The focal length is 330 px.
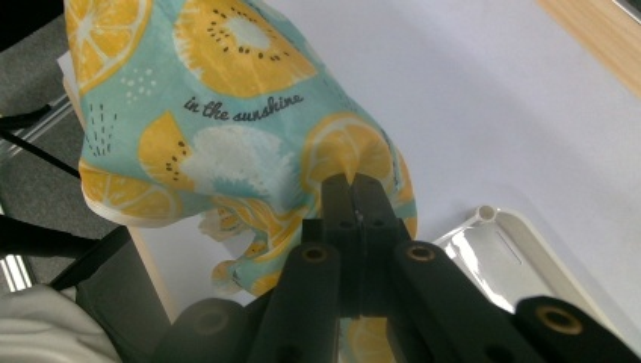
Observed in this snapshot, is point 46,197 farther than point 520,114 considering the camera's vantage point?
Yes

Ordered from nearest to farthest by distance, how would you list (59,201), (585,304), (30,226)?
1. (585,304)
2. (30,226)
3. (59,201)

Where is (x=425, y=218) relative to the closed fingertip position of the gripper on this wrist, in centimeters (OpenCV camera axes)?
(9.6, 3.1, 21.3)

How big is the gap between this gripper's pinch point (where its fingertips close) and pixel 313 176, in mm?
15

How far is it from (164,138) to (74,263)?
0.636 meters

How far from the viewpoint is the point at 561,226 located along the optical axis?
0.303m

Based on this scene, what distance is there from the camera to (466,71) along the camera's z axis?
1.130 feet

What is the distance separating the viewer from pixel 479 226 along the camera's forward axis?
1.027 ft

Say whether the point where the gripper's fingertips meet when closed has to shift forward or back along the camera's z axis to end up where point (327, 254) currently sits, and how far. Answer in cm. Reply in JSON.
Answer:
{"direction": "back", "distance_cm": 4.2}

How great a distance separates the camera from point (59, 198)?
1.180 m

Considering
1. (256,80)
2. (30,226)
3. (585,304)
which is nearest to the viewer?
(256,80)

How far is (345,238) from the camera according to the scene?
3.16 inches

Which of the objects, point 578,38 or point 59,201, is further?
point 59,201

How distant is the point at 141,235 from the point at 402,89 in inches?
13.27

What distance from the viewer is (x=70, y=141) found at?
1.200 meters

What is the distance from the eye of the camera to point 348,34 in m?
0.376

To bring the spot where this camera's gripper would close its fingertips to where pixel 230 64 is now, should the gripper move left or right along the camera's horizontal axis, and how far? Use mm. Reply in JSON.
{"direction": "left", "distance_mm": 38}

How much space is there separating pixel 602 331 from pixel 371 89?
0.332 m

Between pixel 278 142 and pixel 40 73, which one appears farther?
pixel 40 73

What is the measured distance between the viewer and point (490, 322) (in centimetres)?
5.1

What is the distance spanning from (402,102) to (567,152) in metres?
0.164

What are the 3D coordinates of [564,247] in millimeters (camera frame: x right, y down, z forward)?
(225, 61, 300)

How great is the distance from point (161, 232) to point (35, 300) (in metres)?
0.290

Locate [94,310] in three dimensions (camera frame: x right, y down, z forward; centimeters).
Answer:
(-33.0, 19.0, 47.6)

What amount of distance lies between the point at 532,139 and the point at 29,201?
1557 millimetres

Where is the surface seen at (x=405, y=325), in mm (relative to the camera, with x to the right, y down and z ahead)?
(18, 30, 68)

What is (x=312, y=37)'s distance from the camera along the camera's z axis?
38.4cm
